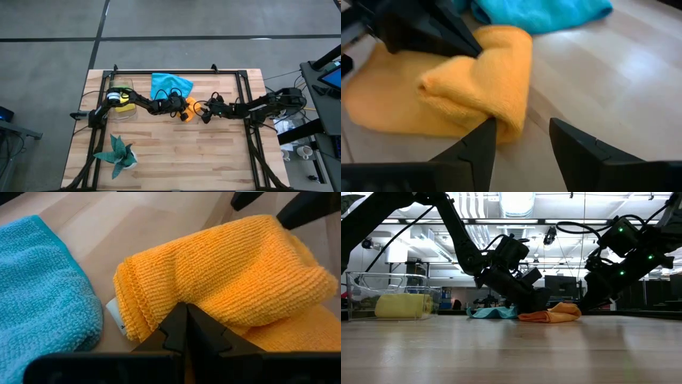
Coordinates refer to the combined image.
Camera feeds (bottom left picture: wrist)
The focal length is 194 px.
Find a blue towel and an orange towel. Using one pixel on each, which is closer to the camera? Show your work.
Blue towel: at (27, 288), depth ~ 13.0 cm
Orange towel: at (226, 271), depth ~ 10.6 cm
Comparison: 10.6 < 13.0
Answer: orange towel
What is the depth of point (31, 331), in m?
0.108
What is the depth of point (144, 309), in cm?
10.3
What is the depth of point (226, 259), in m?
0.107
